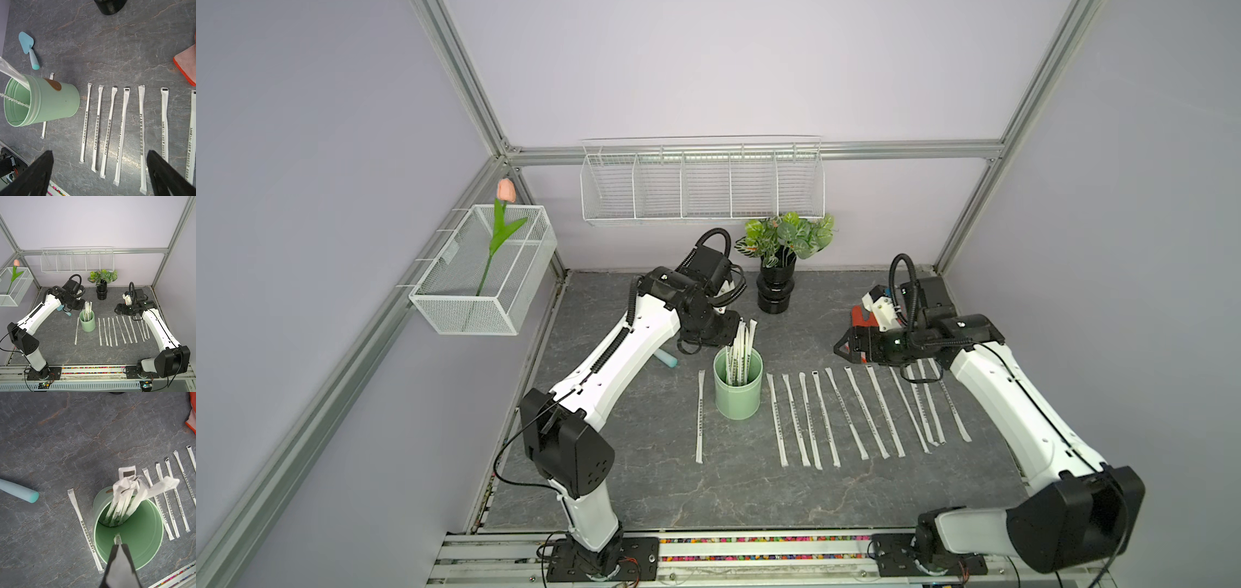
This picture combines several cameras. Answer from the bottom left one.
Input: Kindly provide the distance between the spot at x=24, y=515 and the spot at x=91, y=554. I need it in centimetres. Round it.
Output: That's roughly 19 centimetres.
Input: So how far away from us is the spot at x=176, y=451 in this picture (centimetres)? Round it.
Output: Around 30 centimetres.
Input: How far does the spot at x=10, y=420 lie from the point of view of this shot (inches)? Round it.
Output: Its depth is about 11 inches.
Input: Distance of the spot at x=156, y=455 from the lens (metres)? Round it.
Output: The depth is 0.30 metres.
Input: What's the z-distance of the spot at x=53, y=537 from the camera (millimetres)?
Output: 306 millimetres, roughly.
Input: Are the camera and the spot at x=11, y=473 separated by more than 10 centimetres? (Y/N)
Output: Y.
